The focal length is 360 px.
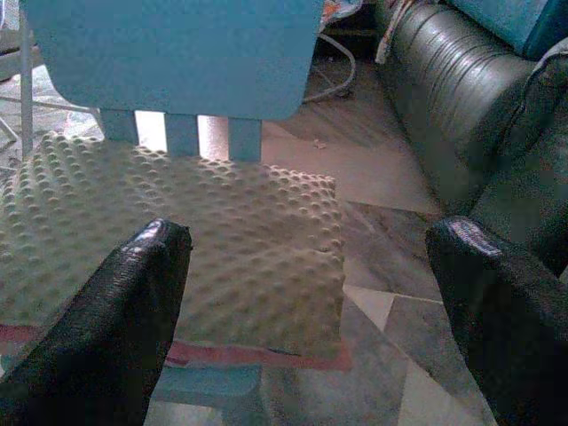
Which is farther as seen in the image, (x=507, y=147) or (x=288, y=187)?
(x=507, y=147)

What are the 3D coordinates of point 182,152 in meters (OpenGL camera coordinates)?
(-0.144, 0.081, -0.512)

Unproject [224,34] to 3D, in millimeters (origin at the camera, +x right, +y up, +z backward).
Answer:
(-72, 214, -437)

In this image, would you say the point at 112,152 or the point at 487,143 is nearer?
the point at 112,152

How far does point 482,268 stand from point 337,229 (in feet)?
1.13

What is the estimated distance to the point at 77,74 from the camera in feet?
1.56

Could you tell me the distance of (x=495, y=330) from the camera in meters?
0.07

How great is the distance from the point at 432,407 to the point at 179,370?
52.5 centimetres

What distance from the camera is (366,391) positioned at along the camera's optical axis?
0.69 m

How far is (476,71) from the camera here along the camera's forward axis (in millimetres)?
780

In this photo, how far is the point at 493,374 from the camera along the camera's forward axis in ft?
0.25

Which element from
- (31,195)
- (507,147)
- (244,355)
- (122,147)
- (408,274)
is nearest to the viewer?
(244,355)

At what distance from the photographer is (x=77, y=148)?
484 millimetres

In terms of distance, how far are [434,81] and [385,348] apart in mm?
678

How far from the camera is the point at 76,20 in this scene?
0.44 meters

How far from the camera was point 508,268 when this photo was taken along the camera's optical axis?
0.07 metres

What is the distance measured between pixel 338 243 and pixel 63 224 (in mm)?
297

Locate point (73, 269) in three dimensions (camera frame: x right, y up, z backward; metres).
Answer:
(-0.203, -0.058, -0.345)

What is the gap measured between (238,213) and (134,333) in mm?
344

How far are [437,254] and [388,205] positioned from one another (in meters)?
1.01

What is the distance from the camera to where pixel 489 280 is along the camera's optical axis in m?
0.07

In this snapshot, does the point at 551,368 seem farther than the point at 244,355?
No

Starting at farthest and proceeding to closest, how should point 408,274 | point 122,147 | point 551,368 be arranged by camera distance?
point 408,274
point 122,147
point 551,368
